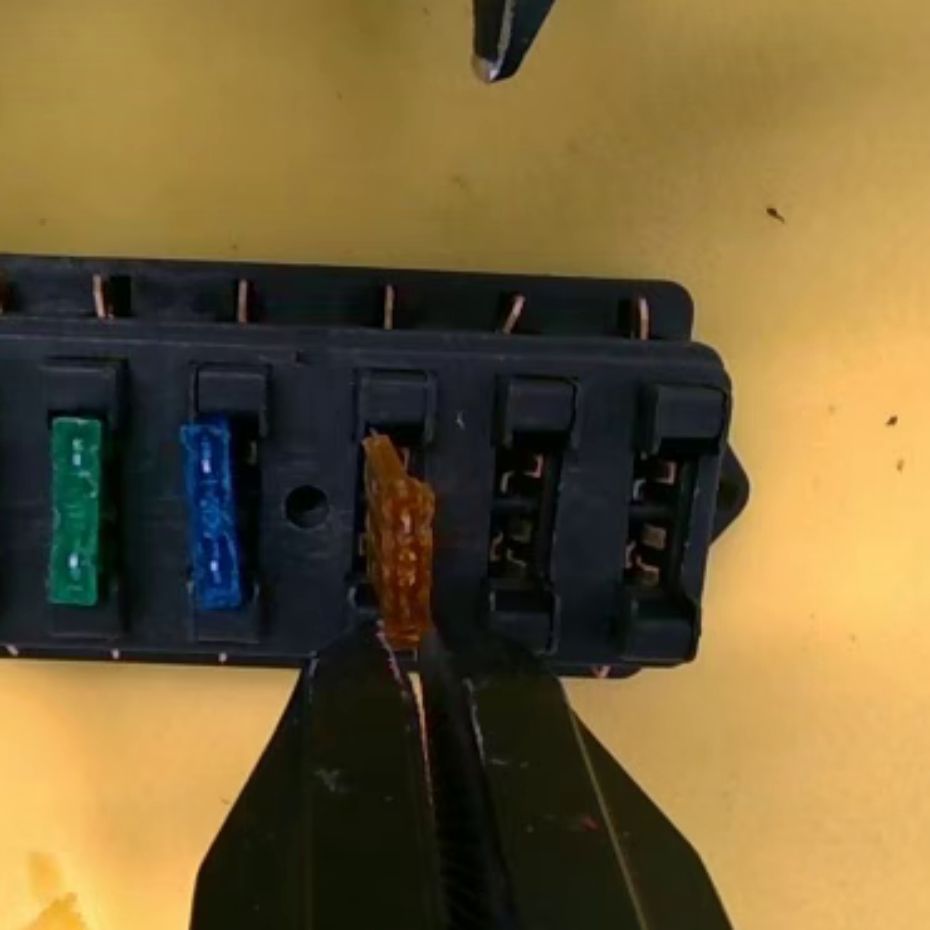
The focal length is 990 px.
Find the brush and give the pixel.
No brush in view, so I can't say.

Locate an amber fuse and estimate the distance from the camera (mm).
[400, 539], 106 mm

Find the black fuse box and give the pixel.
[292, 596]

